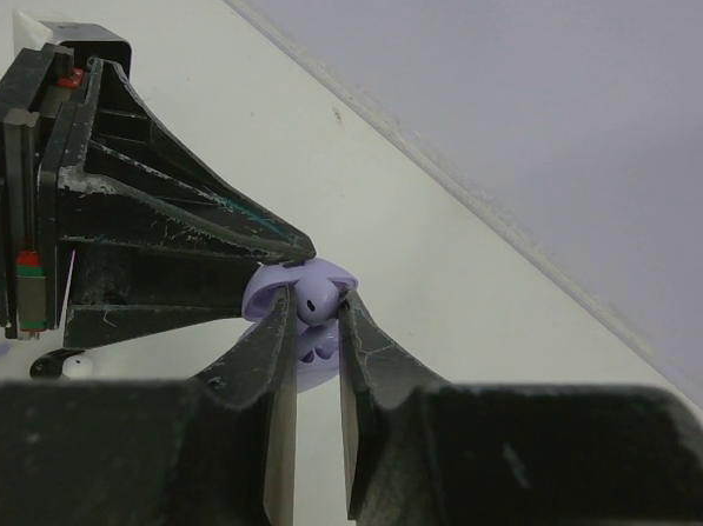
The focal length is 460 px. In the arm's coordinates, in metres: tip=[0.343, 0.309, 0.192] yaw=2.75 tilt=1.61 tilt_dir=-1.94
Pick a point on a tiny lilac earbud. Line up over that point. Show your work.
Tiny lilac earbud: pixel (317, 293)
Where the gripper would land: (320, 296)
Offset right in the picture ≈ 0.000 m
Offset up in the picture ≈ 0.001 m
Picture right, in the arm's axes = (cos(yaw), sin(yaw)) = (cos(2.75), sin(2.75)) = (-0.924, 0.382)
Picture up, in the arm's axes = (-sin(yaw), cos(yaw)) = (-0.382, -0.924)
Move = offset right × picture right + offset up × picture up = 0.000 × (-0.924, 0.382) + 0.001 × (-0.382, -0.924) = (0.000, -0.001) m
Target = tip + move = (0.343, 0.309) + (0.000, -0.001) = (0.343, 0.308) m
Length of the move = √(0.000² + (-0.001)²) = 0.001 m
Already lined up (within 0.02 m)? 0.001 < 0.02, so yes
